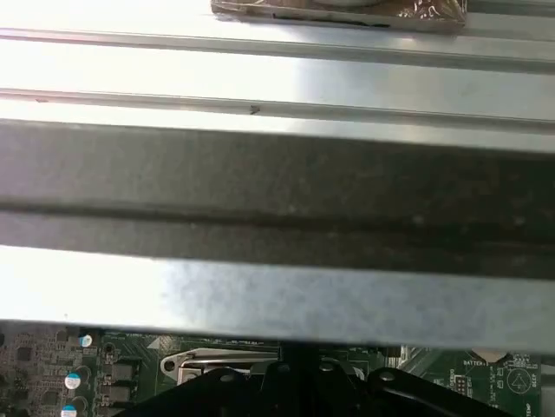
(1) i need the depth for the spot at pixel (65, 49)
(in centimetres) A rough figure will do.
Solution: The depth is 21 centimetres.
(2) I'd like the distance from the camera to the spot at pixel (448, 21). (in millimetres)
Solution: Its depth is about 209 millimetres.
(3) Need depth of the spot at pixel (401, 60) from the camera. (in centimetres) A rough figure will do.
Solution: It's about 22 centimetres away.
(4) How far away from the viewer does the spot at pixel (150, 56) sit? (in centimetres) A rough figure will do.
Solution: Close to 21 centimetres.
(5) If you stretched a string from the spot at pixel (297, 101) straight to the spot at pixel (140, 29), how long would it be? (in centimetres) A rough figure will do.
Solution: That's roughly 11 centimetres.
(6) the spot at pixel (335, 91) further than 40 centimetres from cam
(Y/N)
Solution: N
